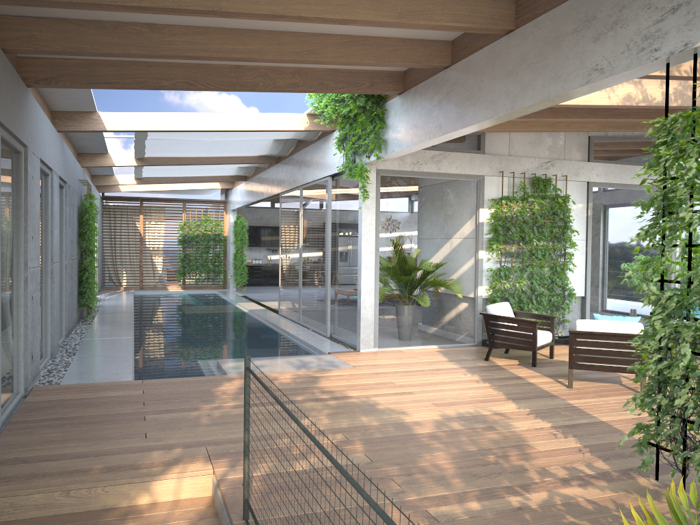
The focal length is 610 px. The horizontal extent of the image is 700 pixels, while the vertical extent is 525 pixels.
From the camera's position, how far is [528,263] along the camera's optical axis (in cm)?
956

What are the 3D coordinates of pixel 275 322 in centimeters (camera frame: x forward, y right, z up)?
(1217, -150, -121)

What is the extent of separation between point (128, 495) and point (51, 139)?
546cm

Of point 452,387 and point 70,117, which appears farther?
point 70,117

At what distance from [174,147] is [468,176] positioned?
5843 millimetres

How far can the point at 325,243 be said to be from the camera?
1040cm

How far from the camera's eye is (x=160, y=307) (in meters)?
15.5

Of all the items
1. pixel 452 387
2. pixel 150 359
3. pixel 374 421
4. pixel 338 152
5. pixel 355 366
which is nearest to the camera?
pixel 374 421

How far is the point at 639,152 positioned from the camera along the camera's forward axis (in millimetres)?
10463

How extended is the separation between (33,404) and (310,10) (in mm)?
4333

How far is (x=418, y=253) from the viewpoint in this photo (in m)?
9.10

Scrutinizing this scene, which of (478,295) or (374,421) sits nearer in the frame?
(374,421)

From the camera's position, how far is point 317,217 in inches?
428

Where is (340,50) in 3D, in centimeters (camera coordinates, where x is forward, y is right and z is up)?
(591, -9, 206)

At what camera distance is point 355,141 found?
28.4 feet

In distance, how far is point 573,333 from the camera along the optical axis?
6.57 m

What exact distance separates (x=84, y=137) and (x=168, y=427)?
7370 mm

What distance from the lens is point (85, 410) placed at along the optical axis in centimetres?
550

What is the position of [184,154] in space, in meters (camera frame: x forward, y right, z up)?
(12.39, -3.39, 2.20)

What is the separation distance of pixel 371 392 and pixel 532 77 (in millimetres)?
3417

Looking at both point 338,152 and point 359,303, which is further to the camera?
point 338,152

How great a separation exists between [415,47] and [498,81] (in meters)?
1.13

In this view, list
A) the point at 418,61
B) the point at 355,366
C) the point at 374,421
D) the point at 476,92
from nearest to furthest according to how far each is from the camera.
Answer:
the point at 374,421 < the point at 476,92 < the point at 418,61 < the point at 355,366
